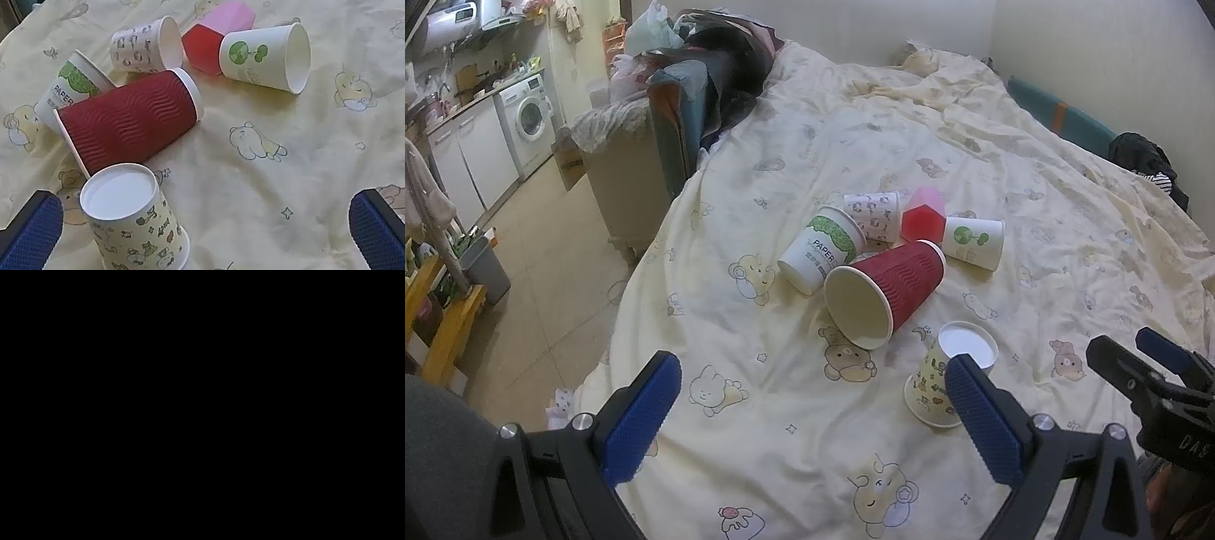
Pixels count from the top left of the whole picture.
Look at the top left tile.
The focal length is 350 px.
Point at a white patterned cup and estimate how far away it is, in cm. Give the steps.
Position in the image: (143, 49)
Edges: (110, 53), (181, 41)
Size in pixels = sqrt((181 - 110)**2 + (53 - 41)**2) = 72 px
Physical size ~ 8.8 cm
Distance = focal length * physical size / size in pixels = 350 * 8.8 / 72 = 42.8 cm
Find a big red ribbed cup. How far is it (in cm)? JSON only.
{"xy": [129, 123], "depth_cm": 30.1}
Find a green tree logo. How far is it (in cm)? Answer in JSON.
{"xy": [265, 57], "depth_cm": 33.6}
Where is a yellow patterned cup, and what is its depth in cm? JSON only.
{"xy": [135, 228], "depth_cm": 20.4}
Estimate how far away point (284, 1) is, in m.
0.496
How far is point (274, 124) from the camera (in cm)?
33.6
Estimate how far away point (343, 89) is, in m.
0.349
